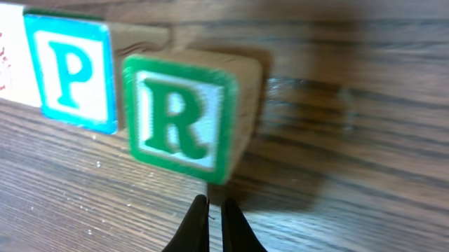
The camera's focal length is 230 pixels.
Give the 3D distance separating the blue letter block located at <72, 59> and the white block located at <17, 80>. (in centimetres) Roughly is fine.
3cm
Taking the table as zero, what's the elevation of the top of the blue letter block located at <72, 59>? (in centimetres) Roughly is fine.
3cm
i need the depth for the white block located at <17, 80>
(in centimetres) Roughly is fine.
7cm
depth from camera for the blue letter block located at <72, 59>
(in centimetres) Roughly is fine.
6cm
